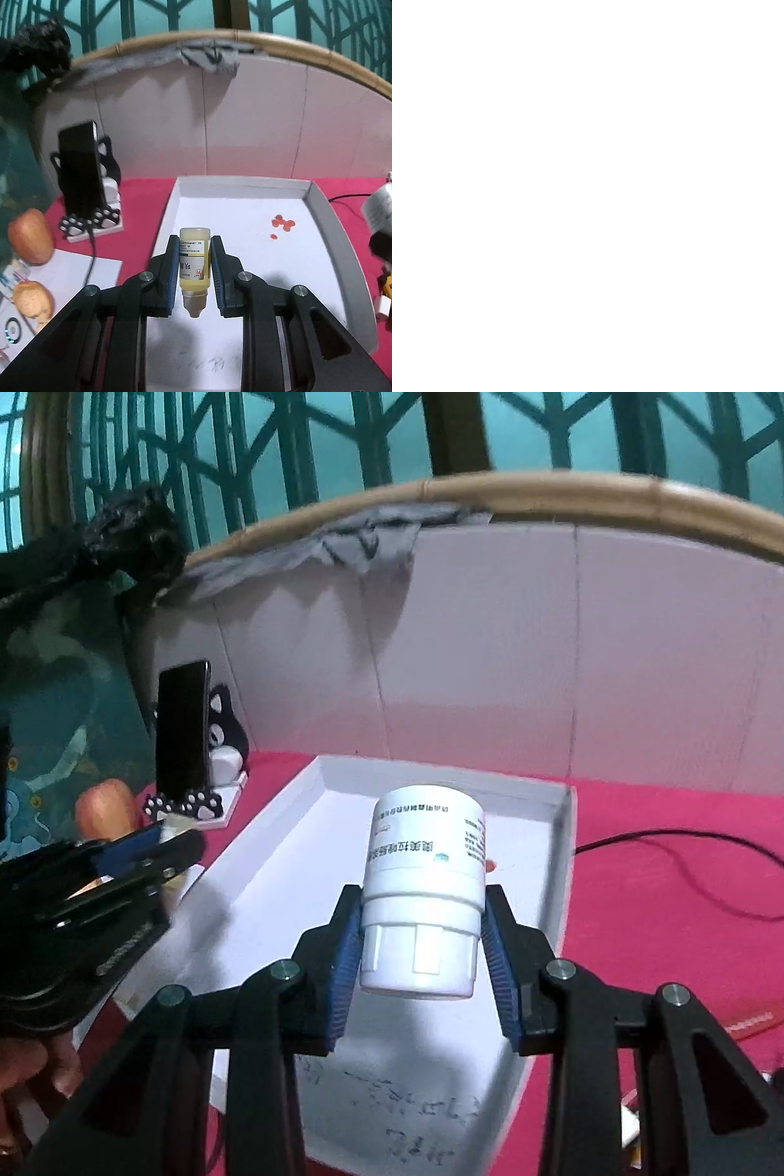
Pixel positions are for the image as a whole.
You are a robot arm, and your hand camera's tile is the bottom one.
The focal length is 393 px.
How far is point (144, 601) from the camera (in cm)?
38.5
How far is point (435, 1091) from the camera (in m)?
0.171
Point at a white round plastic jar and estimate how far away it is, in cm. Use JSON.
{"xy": [421, 897], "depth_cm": 10.0}
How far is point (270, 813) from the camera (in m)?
0.337
